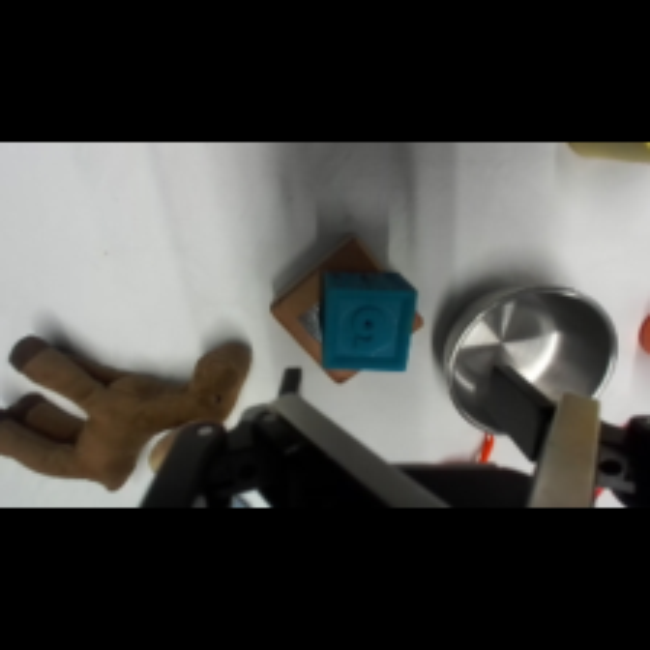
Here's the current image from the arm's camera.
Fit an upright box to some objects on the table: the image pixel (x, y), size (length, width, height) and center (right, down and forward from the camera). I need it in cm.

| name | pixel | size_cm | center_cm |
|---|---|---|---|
| stainless steel bowl | [561, 340] | [12.6, 12.1, 4.9] | [16.2, 2.1, 29.8] |

